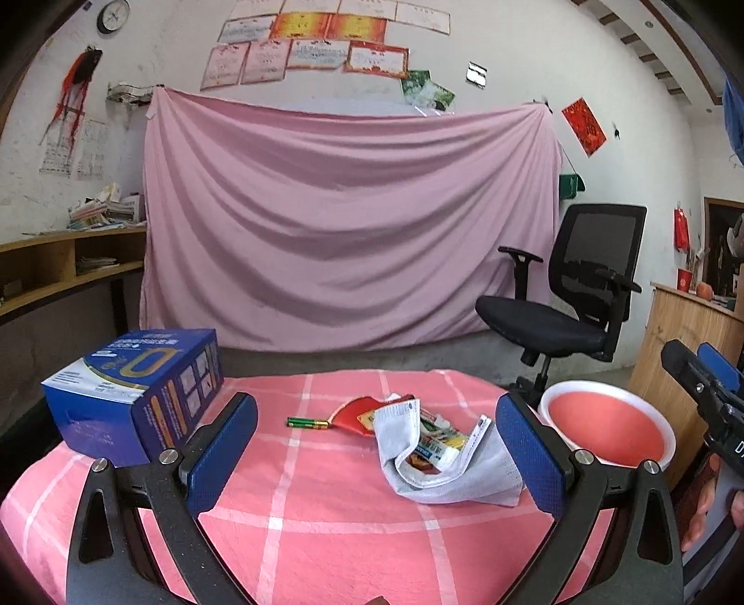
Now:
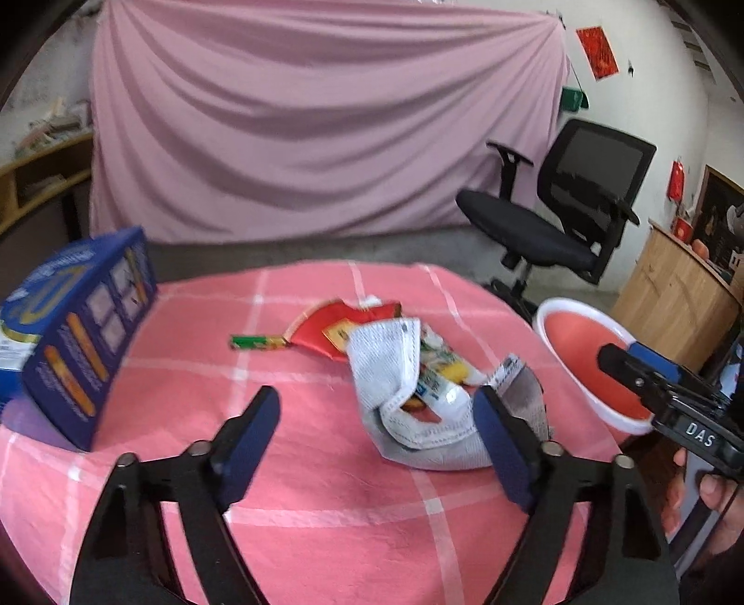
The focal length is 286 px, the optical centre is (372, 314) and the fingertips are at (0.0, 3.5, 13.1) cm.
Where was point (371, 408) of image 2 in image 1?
[388, 459]
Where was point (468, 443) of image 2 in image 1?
[459, 481]
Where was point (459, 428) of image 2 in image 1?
[453, 474]
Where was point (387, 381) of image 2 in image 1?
[399, 442]
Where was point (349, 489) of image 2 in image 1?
[370, 512]
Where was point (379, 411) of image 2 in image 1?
[394, 461]
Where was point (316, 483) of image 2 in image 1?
[347, 507]
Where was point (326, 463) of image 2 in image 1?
[355, 497]
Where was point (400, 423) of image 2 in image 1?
[409, 471]
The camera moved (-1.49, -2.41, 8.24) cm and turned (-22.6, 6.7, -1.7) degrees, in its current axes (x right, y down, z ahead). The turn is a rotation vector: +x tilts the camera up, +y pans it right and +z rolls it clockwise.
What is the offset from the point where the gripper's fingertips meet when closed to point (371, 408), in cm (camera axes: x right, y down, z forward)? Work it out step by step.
In image 1: (388, 459)
Lens distortion: too large to triangulate
Estimated depth ≈ 14.7 cm
Right of the camera ≈ -0.1 cm
Down from the camera ≈ 5.0 cm
Offset = (right, down, depth) − fingertips = (-0.1, 5.0, 14.7) − (0.0, 3.5, 13.1) = (-0.1, 1.5, 1.6) cm
Is that point where the fingertips would close? no
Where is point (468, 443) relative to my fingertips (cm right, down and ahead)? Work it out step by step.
In image 1: (459, 481)
Lens distortion: too large to triangulate
Estimated depth ≈ 13.9 cm
Right of the camera ≈ 5.2 cm
Down from the camera ≈ 7.1 cm
Offset = (right, down, depth) − fingertips = (5.2, 7.1, 13.9) − (0.0, 3.5, 13.1) = (5.2, 3.6, 0.8) cm
Is that point where the fingertips would close? no
